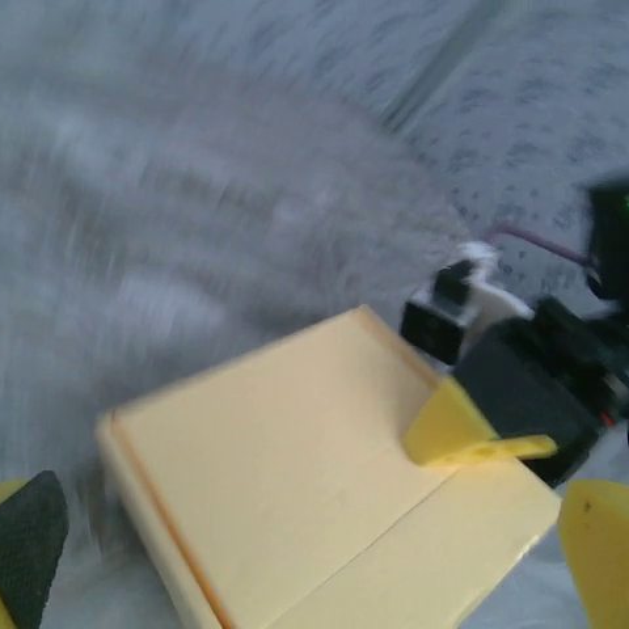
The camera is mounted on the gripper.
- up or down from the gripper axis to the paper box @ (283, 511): Down.
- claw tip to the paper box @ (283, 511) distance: 0.11 metres.
